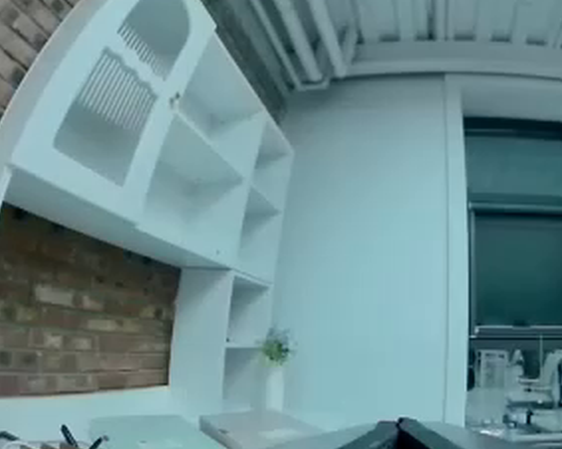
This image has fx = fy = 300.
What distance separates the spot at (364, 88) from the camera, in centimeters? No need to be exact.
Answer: The depth is 188 centimeters.
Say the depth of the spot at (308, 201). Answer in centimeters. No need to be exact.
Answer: Approximately 170 centimeters.
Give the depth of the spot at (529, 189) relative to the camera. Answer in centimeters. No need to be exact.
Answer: It's about 150 centimeters away.
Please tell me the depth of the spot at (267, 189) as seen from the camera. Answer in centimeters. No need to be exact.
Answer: The spot at (267, 189) sits about 146 centimeters away.
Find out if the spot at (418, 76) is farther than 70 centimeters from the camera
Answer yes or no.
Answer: Yes
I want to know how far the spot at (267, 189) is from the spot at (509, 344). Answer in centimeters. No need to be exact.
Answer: roughly 147 centimeters
